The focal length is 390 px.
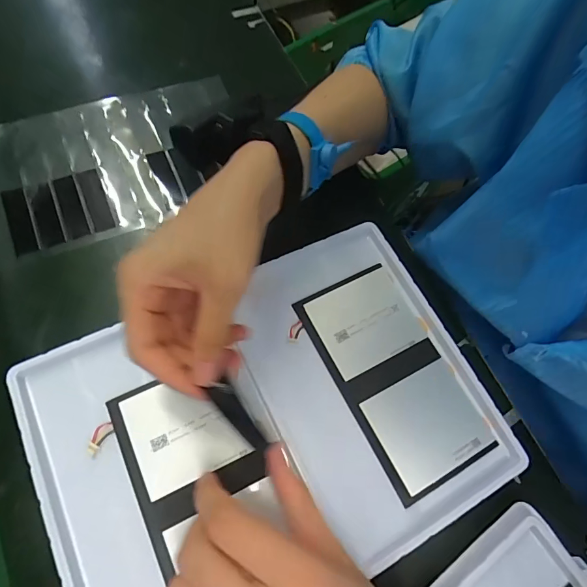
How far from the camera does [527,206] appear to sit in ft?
0.807

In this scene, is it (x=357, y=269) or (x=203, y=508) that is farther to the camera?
(x=357, y=269)

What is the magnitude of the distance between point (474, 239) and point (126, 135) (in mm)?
336

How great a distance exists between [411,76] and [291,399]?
0.925ft

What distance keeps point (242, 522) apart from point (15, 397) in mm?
196

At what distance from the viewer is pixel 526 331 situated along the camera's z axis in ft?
0.869

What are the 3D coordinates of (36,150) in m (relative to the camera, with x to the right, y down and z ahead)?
(-0.244, -0.135, 0.373)

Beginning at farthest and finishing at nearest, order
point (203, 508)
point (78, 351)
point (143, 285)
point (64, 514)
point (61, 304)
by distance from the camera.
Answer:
point (61, 304), point (78, 351), point (64, 514), point (143, 285), point (203, 508)

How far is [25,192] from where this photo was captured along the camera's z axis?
35.7 cm

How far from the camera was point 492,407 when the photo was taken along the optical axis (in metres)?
0.314

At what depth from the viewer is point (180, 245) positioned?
0.219 metres

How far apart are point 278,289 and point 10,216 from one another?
0.246 metres

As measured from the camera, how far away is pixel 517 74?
0.245m

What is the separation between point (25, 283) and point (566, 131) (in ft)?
1.319

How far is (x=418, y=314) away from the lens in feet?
1.132

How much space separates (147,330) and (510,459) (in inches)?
11.19

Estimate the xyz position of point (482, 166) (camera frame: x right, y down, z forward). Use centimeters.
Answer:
(14.1, -9.5, 29.4)

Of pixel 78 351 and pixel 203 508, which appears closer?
pixel 203 508

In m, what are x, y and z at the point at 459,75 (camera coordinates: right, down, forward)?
(0.124, -0.163, 0.293)

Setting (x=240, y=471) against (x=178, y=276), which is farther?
(x=240, y=471)

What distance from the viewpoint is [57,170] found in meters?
0.368

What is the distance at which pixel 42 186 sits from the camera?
362mm

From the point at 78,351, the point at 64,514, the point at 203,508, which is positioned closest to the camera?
the point at 203,508
